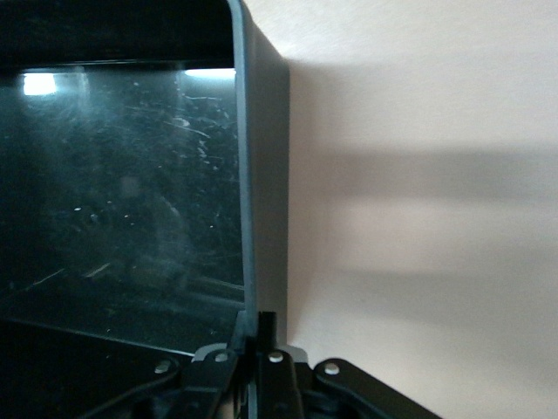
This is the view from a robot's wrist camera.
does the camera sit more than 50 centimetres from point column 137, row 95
no
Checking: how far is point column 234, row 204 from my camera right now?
21.9 centimetres
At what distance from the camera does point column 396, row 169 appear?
19.6 centimetres
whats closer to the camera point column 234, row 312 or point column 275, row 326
point column 275, row 326
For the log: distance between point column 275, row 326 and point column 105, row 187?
15.8 centimetres
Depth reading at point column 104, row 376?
22.8 centimetres
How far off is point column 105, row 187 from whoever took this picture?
22.8 centimetres
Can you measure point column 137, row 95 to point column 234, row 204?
8.9 centimetres
